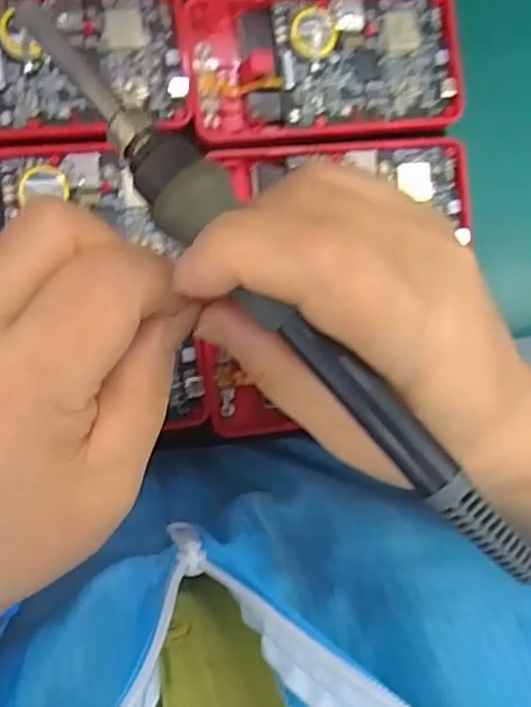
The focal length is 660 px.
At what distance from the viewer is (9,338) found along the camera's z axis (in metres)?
0.15

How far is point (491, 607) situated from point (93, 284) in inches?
6.27

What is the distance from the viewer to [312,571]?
0.24 meters

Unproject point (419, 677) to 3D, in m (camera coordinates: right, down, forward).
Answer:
(0.046, 0.098, 0.195)

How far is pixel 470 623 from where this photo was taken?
20.6 centimetres

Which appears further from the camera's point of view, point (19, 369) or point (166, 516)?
point (166, 516)

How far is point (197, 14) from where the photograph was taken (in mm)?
291

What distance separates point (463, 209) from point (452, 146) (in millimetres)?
29

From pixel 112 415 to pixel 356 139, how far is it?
19.0 centimetres

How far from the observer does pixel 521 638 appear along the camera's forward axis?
202mm

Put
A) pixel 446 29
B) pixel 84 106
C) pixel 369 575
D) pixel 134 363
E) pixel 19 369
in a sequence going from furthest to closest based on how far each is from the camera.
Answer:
pixel 446 29, pixel 84 106, pixel 369 575, pixel 134 363, pixel 19 369

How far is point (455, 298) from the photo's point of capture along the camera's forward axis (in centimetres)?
17.2

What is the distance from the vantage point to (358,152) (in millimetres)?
305

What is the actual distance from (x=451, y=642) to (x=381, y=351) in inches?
3.99

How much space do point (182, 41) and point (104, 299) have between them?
18.4 centimetres

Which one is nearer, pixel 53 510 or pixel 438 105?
pixel 53 510

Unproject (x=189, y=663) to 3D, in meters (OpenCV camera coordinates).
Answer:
(-0.025, 0.103, 0.213)

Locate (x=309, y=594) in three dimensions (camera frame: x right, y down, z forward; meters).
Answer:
(0.016, 0.088, 0.235)

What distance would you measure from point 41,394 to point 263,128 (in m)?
0.19

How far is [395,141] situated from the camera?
0.31 m

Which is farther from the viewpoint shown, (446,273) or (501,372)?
(501,372)

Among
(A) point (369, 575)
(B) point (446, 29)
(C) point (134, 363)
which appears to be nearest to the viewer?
(C) point (134, 363)

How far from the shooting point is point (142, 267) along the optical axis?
16.3 centimetres
